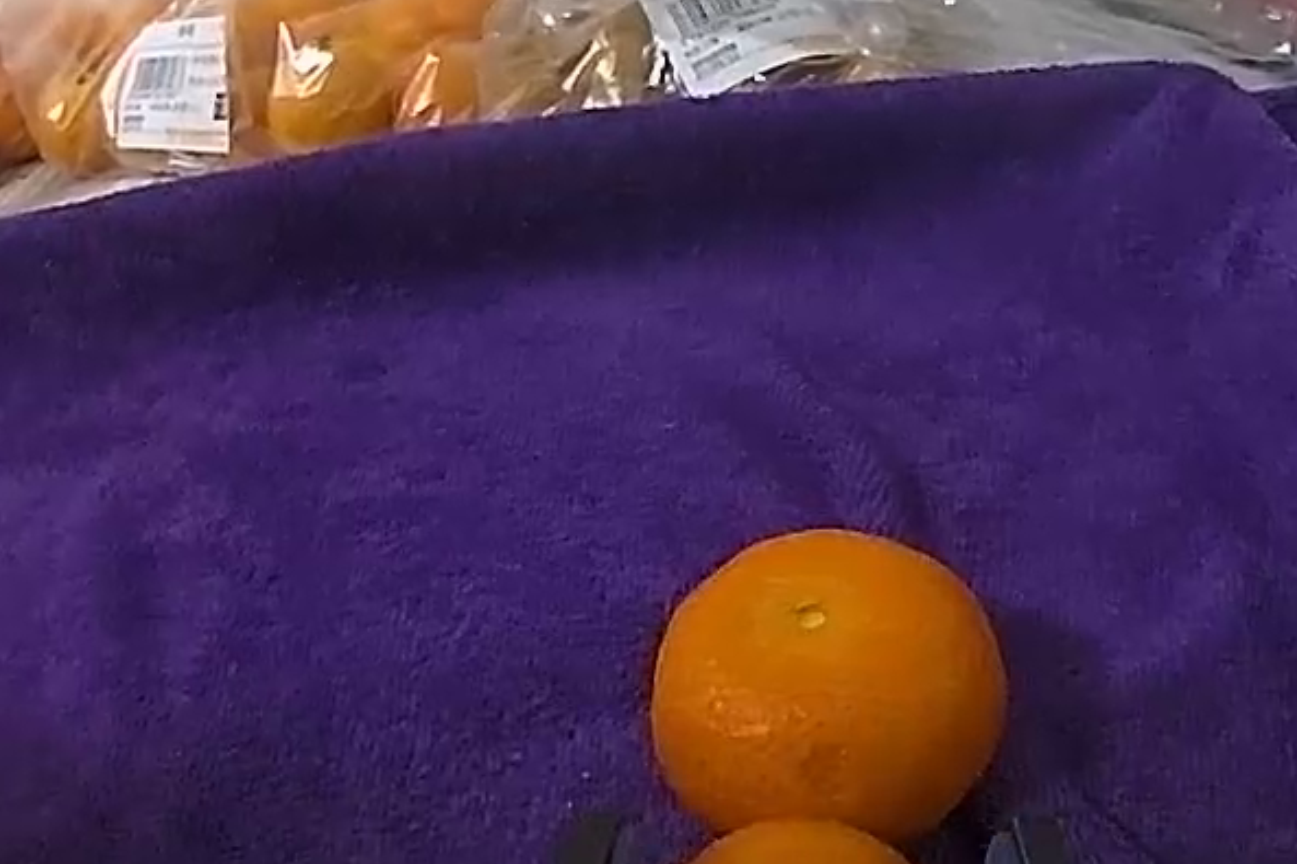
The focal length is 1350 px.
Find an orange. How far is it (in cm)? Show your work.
Pixel: (830, 679)
Endpoints: (654, 672), (1004, 694)
Apparent size = sqrt((1004 - 654)^2 + (694 - 672)^2) = 351 px
Real size: about 3.9 cm
Depth = focal length * real size / apparent size = 1350 * 3.9 / 351 = 15.0 cm
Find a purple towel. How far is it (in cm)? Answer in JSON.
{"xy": [235, 550], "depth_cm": 20.9}
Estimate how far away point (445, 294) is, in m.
0.255
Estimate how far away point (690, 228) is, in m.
0.251
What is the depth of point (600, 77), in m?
0.288
